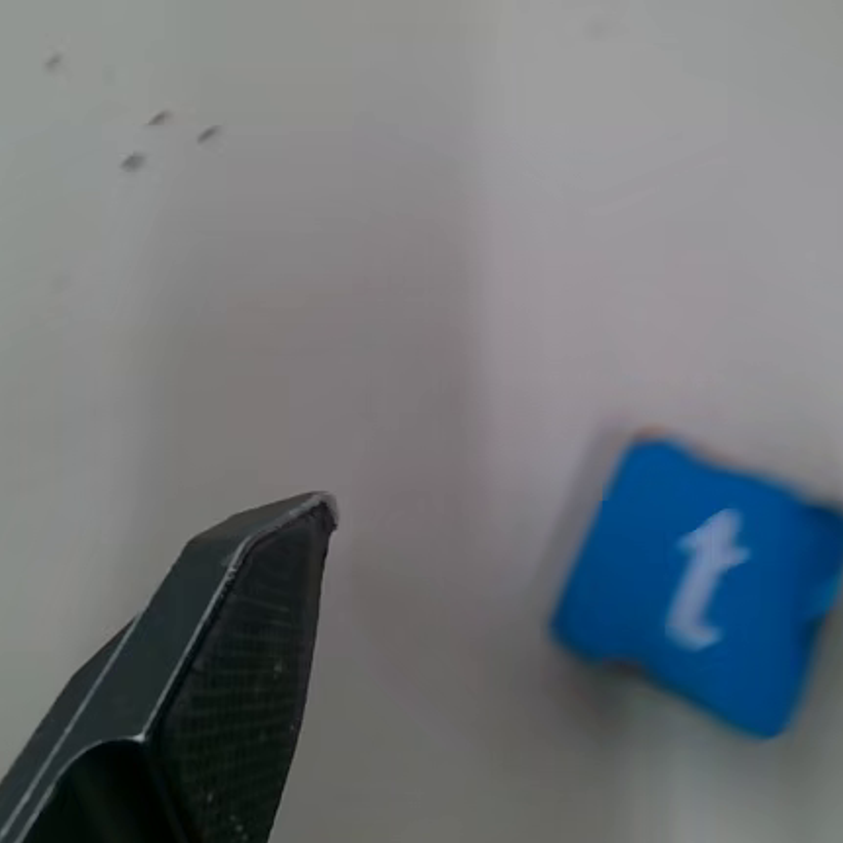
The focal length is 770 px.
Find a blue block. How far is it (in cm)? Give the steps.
Pixel: (705, 581)
Opposite edges: (590, 534), (817, 631)
Size in pixels = √((817 − 590)² + (631 − 534)²) = 247 px
Physical size ≈ 3.4 cm
Distance from the camera = focal length × physical size / size in pixels = 770 × 3.4 / 247 = 10.6 cm
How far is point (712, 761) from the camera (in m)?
0.105
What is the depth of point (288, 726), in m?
0.081
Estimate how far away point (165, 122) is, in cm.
14.4
